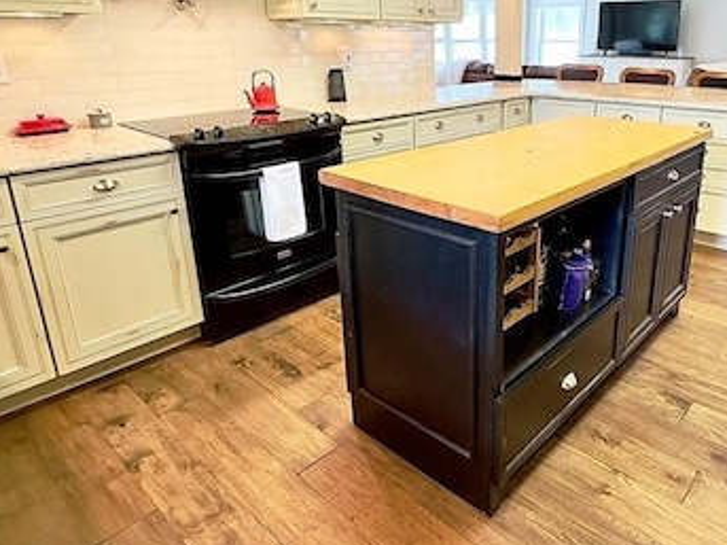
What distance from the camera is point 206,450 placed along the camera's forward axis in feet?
6.72

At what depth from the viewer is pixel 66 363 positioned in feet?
7.72

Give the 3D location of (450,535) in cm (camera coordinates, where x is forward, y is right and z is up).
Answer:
(160, 27, -72)

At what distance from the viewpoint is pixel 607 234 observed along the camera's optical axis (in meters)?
1.80

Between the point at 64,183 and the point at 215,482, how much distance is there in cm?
115

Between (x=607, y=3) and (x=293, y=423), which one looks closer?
(x=293, y=423)

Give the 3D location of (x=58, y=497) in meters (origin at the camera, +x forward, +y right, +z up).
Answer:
(1.95, -0.86, -0.64)

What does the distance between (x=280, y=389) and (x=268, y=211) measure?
2.51ft

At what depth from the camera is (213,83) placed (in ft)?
9.96

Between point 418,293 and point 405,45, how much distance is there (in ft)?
9.45

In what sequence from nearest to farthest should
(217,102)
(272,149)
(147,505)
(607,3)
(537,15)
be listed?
1. (147,505)
2. (272,149)
3. (217,102)
4. (607,3)
5. (537,15)

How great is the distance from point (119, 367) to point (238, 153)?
1.00 m

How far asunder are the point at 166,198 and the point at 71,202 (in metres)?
0.32

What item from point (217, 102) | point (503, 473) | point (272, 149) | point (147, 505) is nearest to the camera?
point (503, 473)

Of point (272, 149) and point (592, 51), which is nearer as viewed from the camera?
point (272, 149)

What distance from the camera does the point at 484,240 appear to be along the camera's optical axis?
1306mm

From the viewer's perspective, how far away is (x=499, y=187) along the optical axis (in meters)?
1.40

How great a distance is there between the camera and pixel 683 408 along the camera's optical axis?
1.89m

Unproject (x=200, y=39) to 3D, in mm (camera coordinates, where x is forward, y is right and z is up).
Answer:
(2936, -815, 1238)

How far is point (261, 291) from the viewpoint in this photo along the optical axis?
2650 millimetres

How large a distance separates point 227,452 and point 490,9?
10.0 meters

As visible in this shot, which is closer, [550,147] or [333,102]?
[550,147]

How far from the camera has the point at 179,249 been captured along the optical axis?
2450 mm
